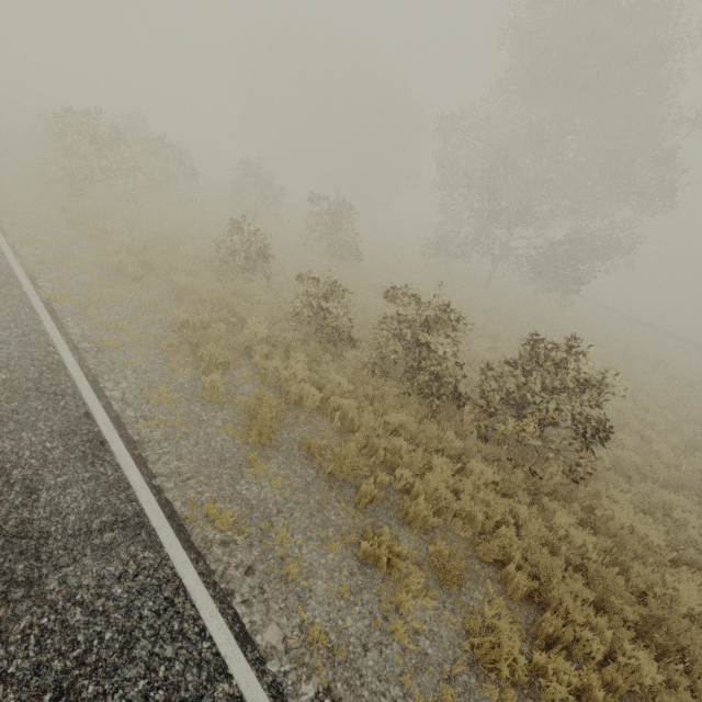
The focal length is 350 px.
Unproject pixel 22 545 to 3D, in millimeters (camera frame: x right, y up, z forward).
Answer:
(-3466, -2054, 3703)

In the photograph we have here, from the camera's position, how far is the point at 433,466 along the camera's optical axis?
6.82m

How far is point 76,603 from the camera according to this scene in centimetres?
344

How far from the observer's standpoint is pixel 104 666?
3129mm

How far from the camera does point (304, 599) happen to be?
430 centimetres

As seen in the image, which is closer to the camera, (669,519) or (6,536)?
(6,536)

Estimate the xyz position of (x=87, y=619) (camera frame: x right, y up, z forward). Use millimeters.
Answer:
(-2529, -2571, 3365)

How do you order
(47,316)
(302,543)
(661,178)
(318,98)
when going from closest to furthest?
(302,543), (47,316), (661,178), (318,98)

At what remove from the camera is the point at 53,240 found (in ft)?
36.0

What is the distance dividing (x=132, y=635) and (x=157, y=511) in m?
1.38

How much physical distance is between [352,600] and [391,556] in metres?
0.77

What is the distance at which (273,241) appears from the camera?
19.0 meters

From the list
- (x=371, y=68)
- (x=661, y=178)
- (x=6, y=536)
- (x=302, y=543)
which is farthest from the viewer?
(x=371, y=68)

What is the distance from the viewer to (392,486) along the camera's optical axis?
643 centimetres

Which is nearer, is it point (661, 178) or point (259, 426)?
point (259, 426)

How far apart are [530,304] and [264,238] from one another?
20.9 m

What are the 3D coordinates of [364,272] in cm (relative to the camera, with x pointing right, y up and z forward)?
(73, 418, 1869)

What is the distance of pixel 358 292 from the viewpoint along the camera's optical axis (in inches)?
615

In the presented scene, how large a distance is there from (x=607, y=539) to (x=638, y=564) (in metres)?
0.92

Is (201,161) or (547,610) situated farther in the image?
(201,161)
